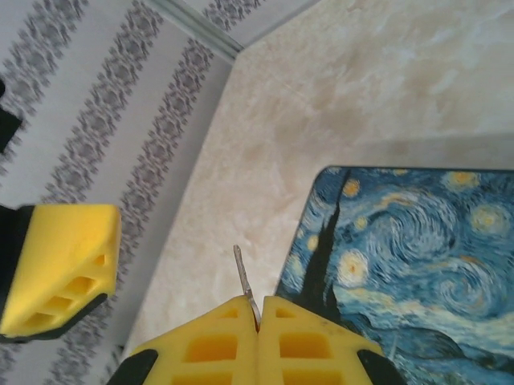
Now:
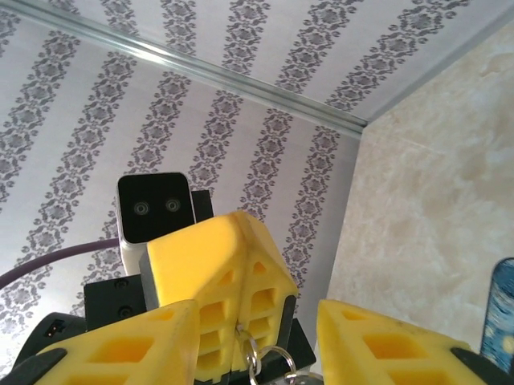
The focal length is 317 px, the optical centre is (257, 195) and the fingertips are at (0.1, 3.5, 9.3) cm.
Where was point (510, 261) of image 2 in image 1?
[330, 168]
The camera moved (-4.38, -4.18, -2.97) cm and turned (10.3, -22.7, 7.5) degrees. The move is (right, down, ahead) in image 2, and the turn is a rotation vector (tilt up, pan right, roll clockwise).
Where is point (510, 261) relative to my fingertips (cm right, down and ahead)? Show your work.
Same point in image 1: (330, 168)
Lens distortion: small
Corrected for the turn = (330, 168) rotated by (-10.3, 22.7, -7.5) degrees = (483, 206)
Parallax in y = 206 - 261 = -55 px
Pixels from centre = 206 - 195 = 11 px
Depth = (focal length * move down - pixels from centre * move ahead) / parallax = (317 * (-4.18) - 11 * (-2.97)) / (-55) = (-1325.06 - (-32.67)) / (-55) = -1292.39 / (-55) = 23.5 cm
Right of the camera: about 19.0 cm
Down from the camera: about 4.9 cm
From the fingertips = (right, down, depth) - fingertips = (19.0, 4.9, 23.5) - (0.1, 3.5, 9.3) = (18.9, 1.4, 14.2) cm
Between the fingers? no
